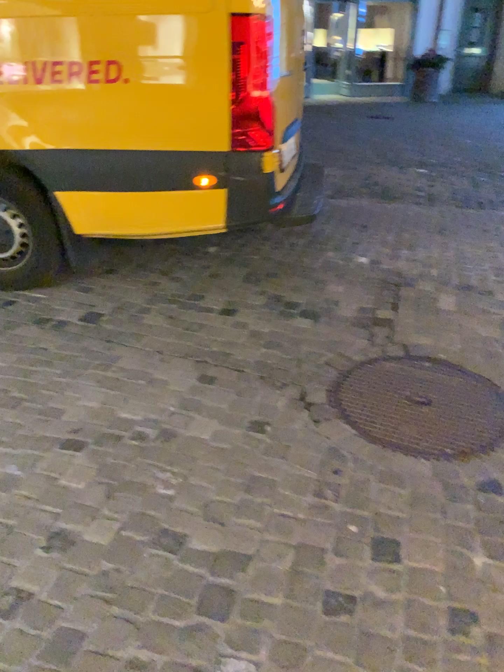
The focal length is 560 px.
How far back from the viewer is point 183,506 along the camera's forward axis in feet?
5.68

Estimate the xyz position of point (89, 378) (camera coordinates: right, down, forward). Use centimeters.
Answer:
(-70, 21, 242)

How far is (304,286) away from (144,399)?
1343 mm

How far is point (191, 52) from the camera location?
8.14 feet

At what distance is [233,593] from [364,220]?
11.4 feet

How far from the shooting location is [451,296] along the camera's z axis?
313 centimetres

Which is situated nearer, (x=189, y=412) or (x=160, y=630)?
(x=160, y=630)

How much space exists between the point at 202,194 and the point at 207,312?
614mm

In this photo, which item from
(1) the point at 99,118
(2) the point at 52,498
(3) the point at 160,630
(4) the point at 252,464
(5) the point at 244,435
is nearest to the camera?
(3) the point at 160,630

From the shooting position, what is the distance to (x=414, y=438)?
2066mm

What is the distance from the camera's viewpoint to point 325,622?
1376 millimetres

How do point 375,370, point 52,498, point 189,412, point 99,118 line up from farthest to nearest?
1. point 99,118
2. point 375,370
3. point 189,412
4. point 52,498

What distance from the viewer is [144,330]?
281cm

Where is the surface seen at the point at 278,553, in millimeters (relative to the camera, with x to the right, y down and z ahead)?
(77, 635, 1572)

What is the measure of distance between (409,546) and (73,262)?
2497 mm

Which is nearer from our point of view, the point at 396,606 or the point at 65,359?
the point at 396,606

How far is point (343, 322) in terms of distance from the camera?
2867 mm

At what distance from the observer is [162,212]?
9.37 ft

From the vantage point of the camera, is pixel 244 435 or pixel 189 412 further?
pixel 189 412

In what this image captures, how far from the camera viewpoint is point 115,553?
1.56 metres

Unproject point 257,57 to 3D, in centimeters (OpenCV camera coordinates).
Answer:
(3, -119, 244)

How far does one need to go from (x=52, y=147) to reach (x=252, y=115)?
3.30 feet

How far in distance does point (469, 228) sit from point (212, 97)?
2.55 metres
